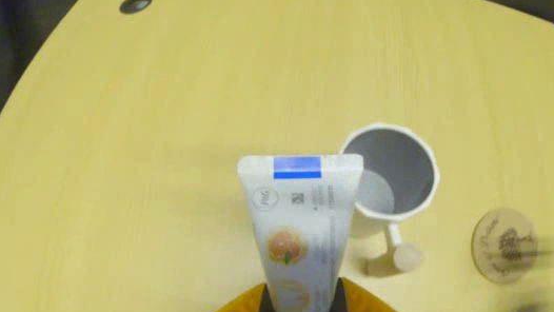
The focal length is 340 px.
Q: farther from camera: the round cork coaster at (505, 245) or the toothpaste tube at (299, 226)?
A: The round cork coaster
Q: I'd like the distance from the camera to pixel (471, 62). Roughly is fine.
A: 42 centimeters
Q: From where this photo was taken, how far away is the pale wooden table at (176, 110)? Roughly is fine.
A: 40 centimeters
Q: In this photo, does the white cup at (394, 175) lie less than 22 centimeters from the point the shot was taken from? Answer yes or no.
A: No
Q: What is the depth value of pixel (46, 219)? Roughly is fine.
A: 34 centimeters
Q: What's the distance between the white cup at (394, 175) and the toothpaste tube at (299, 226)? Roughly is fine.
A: 23 centimeters
